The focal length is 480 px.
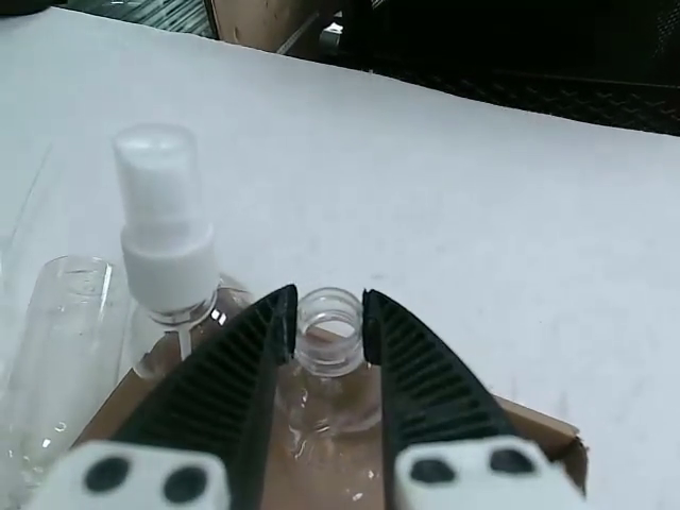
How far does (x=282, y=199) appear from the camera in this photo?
0.338 metres

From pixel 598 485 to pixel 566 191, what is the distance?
0.678 feet

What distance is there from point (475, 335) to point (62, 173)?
1.023 feet

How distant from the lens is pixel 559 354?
25.7 cm

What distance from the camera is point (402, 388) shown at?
3.98 inches

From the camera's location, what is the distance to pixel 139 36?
49.2 cm

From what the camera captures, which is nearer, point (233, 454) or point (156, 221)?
point (233, 454)

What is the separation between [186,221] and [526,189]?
285 millimetres

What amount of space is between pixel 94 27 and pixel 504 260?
486mm

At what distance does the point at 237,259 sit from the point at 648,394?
0.237m

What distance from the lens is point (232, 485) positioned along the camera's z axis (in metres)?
0.078

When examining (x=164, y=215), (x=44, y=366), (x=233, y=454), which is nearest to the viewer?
(x=233, y=454)

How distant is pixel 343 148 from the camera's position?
37.8 cm

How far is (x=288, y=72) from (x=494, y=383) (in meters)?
0.339

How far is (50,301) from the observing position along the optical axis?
0.278 meters

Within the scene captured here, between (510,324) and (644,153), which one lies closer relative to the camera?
(510,324)

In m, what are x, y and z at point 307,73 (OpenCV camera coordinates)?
(-0.039, -0.169, 0.447)

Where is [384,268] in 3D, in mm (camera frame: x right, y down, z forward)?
(22, 8, 297)

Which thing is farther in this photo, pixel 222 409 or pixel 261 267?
pixel 261 267

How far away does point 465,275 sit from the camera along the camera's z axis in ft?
0.965

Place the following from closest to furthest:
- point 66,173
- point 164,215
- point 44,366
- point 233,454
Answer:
point 233,454 → point 164,215 → point 44,366 → point 66,173

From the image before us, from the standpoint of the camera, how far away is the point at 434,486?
7.5 cm

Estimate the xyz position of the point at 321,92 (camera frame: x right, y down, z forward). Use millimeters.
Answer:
(-25, -145, 429)
